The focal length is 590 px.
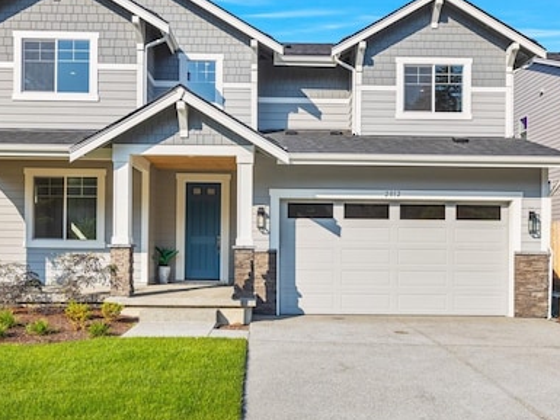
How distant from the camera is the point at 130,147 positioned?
10.8 meters

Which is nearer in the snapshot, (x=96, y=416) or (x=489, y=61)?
(x=96, y=416)

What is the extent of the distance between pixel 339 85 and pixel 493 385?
9736mm

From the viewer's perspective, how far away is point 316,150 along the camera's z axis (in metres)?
11.8

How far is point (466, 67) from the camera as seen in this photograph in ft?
45.8

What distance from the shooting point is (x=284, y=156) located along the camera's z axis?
11016 mm

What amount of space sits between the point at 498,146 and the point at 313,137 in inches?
154

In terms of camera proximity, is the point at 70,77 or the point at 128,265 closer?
the point at 128,265

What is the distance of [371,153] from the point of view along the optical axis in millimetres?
11634

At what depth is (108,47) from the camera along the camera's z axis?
12823 mm

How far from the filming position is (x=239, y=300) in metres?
10.4

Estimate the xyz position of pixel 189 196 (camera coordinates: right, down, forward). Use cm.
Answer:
(-209, -29, 1361)

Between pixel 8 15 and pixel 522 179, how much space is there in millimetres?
11427

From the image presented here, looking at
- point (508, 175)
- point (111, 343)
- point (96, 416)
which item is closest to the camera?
point (96, 416)

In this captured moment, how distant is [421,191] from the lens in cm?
1223

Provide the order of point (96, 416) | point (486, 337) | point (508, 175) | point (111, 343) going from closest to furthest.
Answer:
point (96, 416)
point (111, 343)
point (486, 337)
point (508, 175)

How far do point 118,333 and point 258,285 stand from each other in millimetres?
3487

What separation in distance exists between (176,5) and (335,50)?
3846mm

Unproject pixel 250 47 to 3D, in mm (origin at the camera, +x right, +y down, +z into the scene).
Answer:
(-678, -3746, 13862)

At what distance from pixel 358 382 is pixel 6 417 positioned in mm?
3717

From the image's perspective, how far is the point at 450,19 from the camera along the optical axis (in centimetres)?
1415

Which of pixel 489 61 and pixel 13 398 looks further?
pixel 489 61

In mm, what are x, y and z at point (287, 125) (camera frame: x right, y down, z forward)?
(175, -2074, 14748)
